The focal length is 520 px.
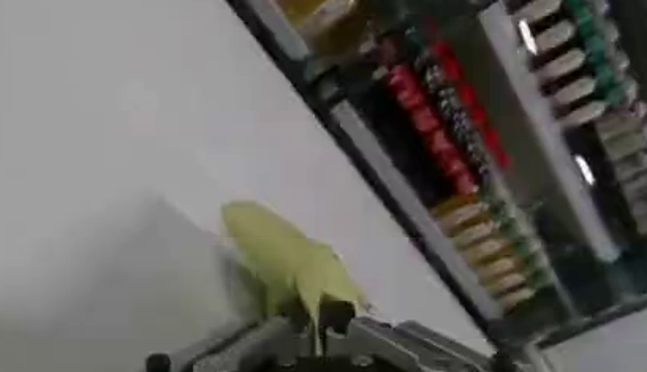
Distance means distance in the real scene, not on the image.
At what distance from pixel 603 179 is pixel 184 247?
1382 mm

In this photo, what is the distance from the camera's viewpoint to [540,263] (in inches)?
58.65

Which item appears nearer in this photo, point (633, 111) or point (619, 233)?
point (633, 111)

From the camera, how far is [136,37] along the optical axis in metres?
0.311

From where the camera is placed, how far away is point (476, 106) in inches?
48.38

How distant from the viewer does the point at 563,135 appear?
130.3 cm

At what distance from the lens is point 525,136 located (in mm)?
1593

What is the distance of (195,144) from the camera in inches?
12.23

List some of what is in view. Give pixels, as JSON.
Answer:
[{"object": "yellow-green fabric", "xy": [279, 255]}]

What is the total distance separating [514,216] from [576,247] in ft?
1.221

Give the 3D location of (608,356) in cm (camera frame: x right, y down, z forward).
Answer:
(147.5, 89.1, 283.8)

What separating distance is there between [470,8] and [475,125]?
34.3 cm

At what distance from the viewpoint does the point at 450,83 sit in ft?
3.852

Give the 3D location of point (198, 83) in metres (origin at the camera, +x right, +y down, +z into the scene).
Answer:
(-0.088, -0.072, 0.358)

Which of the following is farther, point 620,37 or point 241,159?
point 620,37

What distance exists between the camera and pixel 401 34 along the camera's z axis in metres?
0.965

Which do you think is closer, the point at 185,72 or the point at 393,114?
the point at 185,72

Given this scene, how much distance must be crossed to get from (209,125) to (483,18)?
0.901 m
